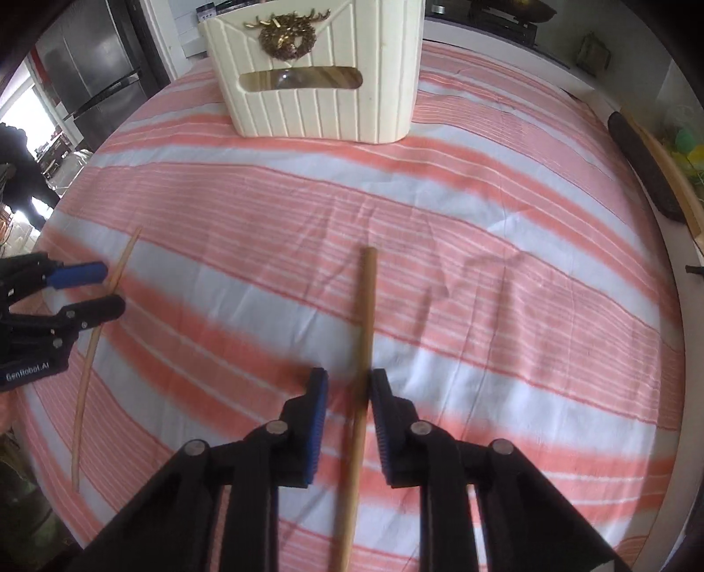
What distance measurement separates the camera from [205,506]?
46 millimetres

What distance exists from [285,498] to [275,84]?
263 mm

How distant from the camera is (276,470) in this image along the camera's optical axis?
0.06 m

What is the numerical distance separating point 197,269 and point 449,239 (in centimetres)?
15.5

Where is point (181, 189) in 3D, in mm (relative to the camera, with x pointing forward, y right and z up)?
(179, -137, 95)

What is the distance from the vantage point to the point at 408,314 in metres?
0.14

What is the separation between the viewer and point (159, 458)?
10.9 cm

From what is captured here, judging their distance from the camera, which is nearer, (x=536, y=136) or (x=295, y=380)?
(x=295, y=380)

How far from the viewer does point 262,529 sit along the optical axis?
39 mm

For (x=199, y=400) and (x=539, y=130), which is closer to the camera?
(x=199, y=400)

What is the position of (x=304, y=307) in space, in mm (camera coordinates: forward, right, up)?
(138, -22, -2)

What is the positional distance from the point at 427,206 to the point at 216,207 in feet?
0.47

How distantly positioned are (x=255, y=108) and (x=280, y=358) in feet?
0.63

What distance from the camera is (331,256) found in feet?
0.48

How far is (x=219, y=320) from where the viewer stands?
13.7cm

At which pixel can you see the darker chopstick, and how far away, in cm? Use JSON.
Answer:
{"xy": [368, 299], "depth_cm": 13.8}

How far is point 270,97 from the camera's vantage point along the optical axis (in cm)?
15.5
